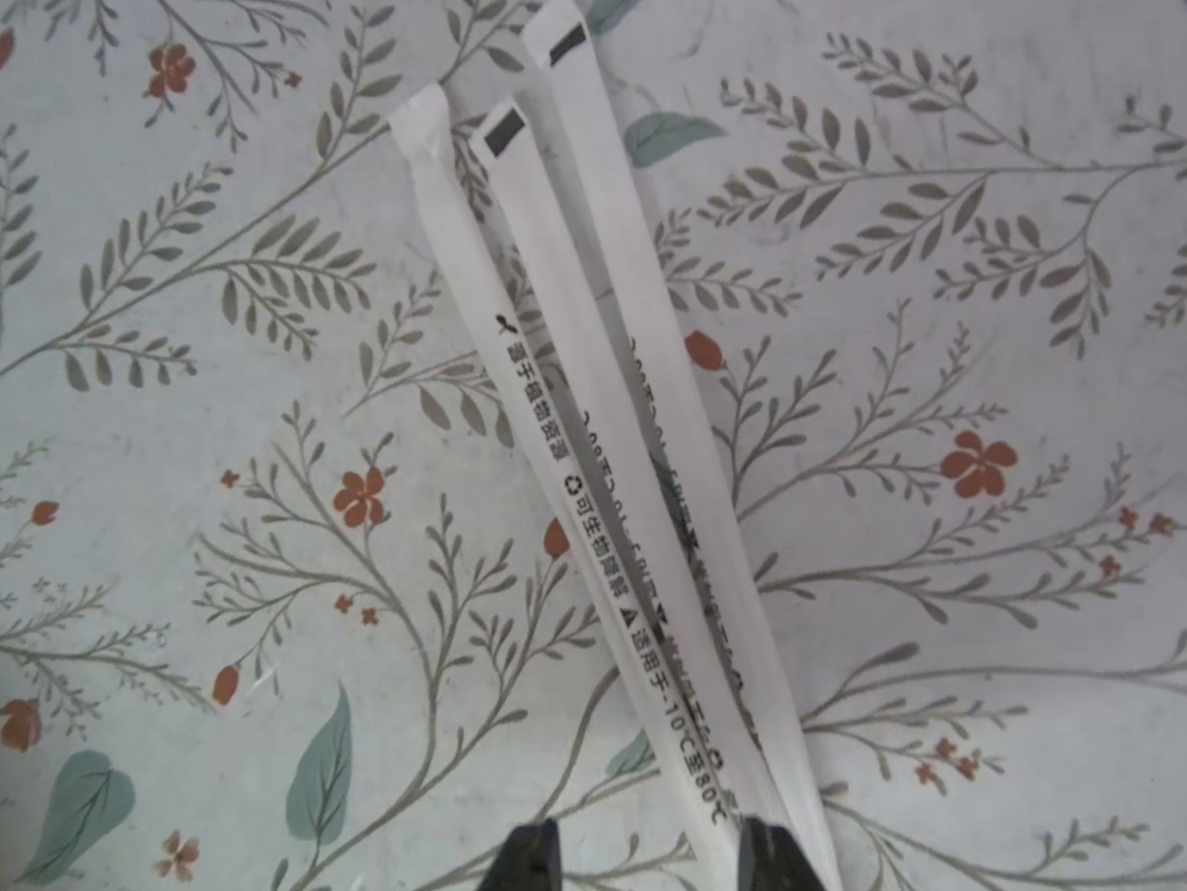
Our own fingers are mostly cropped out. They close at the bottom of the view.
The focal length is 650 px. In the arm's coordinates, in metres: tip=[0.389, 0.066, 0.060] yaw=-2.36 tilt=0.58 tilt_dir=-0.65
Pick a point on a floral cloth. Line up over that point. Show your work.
Floral cloth: pixel (1122, 224)
Spot straight below the gripper: (670, 772)
Offset right in the picture ~ 0.100 m
Offset up in the picture ~ 0.112 m
Picture right, in the arm's axes = (cos(yaw), sin(yaw)) = (cos(-2.36), sin(-2.36)) = (-0.710, -0.704)
Picture up, in the arm's axes = (-sin(yaw), cos(yaw)) = (0.704, -0.710)
Move = offset right * picture right + offset up * picture up = 0.100 * (-0.710, -0.704) + 0.112 * (0.704, -0.710) = (0.008, -0.150) m
New position = tip + move = (0.389, 0.066) + (0.008, -0.150) = (0.397, -0.084) m
Length of the move = sqrt(0.008**2 + (-0.150)**2) = 0.150 m
Lined up already (within 0.02 m)? 0.150 >= 0.02, so no
